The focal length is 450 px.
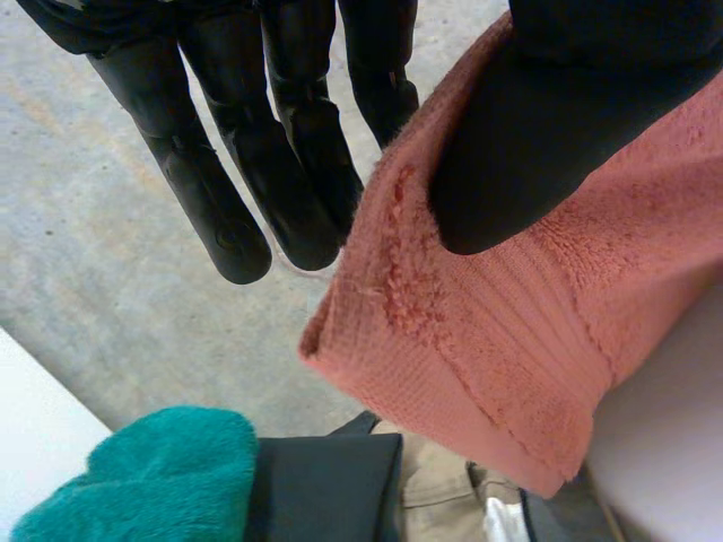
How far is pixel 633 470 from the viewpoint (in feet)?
0.808

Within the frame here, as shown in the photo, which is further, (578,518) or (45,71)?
(45,71)

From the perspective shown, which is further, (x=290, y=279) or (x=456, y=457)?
(x=290, y=279)

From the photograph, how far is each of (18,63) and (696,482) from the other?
77.9 centimetres

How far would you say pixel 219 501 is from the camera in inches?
9.40

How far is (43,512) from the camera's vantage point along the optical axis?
236mm

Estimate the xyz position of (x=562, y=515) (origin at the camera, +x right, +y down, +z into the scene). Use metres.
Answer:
(0.111, 0.134, 0.245)

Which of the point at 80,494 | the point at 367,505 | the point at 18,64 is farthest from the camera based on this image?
the point at 18,64

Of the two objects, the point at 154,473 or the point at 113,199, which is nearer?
the point at 154,473

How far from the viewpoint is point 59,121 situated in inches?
22.18

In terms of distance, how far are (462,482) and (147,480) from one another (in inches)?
7.58

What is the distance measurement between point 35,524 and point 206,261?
1.291 feet

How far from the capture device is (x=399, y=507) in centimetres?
30.4

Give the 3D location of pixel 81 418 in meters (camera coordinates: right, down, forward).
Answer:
(-0.354, 0.181, 0.553)

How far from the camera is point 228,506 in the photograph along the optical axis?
243mm

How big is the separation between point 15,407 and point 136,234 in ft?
0.796

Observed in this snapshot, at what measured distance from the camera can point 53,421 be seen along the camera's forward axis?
529 mm

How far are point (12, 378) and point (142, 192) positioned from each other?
272 millimetres

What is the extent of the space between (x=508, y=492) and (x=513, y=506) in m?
0.011

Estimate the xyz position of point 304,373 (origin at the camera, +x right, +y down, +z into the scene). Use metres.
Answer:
(-0.081, 0.137, 0.618)

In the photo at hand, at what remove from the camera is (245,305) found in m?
0.604

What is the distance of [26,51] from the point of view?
55.4 centimetres

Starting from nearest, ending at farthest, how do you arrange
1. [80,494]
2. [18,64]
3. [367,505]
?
[80,494], [367,505], [18,64]
